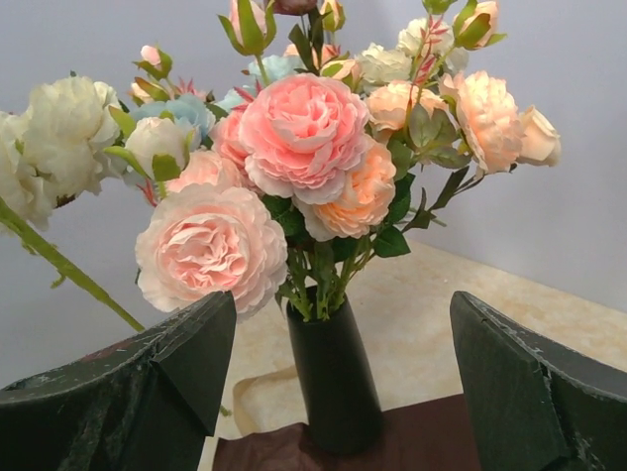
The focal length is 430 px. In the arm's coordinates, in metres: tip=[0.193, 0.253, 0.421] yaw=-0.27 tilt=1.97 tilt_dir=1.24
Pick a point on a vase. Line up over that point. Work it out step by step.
Vase: at (332, 381)
Where the gripper would land: below the picture
Gap right in the picture ≈ -0.053 m
Gap up in the picture ≈ 0.243 m
Picture right, in the arm's axes = (cos(yaw), sin(yaw)) = (cos(-0.27), sin(-0.27)) = (0.964, -0.267)
Picture up, in the arm's axes = (-sin(yaw), cos(yaw)) = (0.267, 0.964)
Move = gap right * picture right + gap up * picture up = -0.053 * (0.964, -0.267) + 0.243 * (0.267, 0.964) = (0.014, 0.248) m
New position = tip + move = (0.193, 0.253) + (0.014, 0.248) = (0.207, 0.501) m
Distance to move = sqrt(0.014^2 + 0.248^2) = 0.248 m
Lined up already (within 0.02 m)? 0.248 >= 0.02, so no
